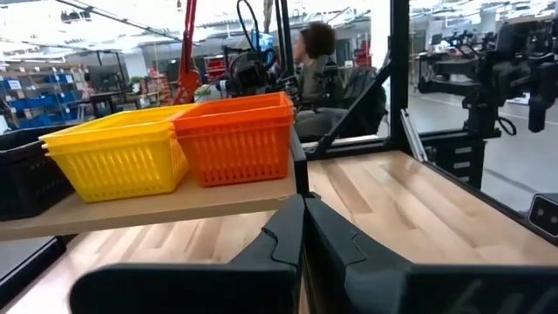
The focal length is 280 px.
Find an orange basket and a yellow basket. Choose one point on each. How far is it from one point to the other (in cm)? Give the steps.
Orange basket: pixel (233, 131), depth ~ 26.4 cm
Yellow basket: pixel (117, 153), depth ~ 26.1 cm
Gap across the image ~ 11.0 cm
Depth gap = 26.4 - 26.1 = 0.3 cm
Total distance = sqrt(gap across the image**2 + depth gap**2) = sqrt(11.0**2 + 0.3**2) = 11.0 cm
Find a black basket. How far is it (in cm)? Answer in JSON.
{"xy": [36, 186], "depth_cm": 26.7}
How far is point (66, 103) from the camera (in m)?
4.30
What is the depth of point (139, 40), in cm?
439.9
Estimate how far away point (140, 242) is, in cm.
48.3
